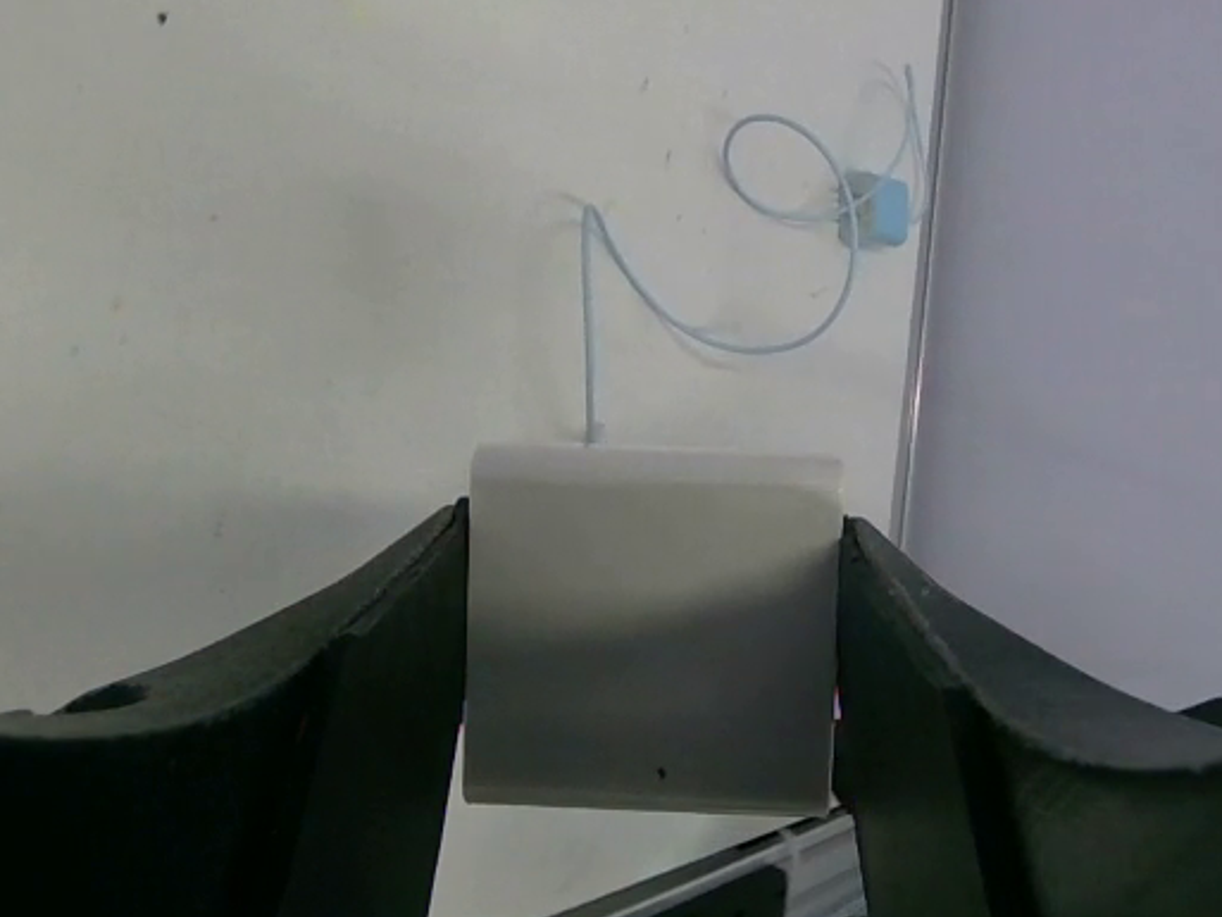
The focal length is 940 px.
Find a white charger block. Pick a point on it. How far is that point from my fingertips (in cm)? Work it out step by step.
Where the fingertips would meet: at (659, 531), depth ≈ 14.9 cm
White charger block: at (656, 587), depth ≈ 13.5 cm
Ahead = object depth - fingertip depth = 13.5 - 14.9 = -1.4 cm
Right of the fingertips ≈ 0.0 cm
Down from the fingertips ≈ 0.6 cm
Distance = sqrt(ahead^2 + right^2 + down^2) = sqrt((-1.4)^2 + 0.0^2 + 0.6^2) = 1.5 cm
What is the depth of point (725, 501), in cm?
13.5
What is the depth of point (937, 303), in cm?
75.0
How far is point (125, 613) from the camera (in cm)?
29.2
